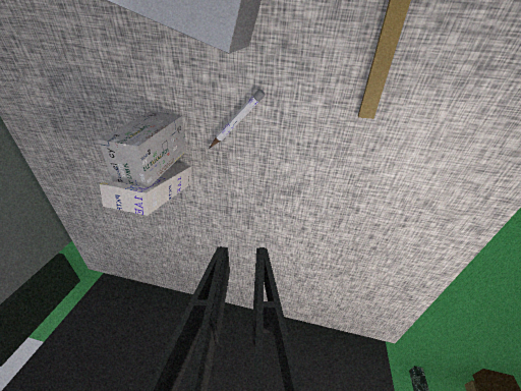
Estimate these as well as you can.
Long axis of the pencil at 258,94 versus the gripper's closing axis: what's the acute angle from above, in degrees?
46
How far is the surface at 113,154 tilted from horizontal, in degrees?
0
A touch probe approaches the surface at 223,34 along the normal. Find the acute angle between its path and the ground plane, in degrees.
90
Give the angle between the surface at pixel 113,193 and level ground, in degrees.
14
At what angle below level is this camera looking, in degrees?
52
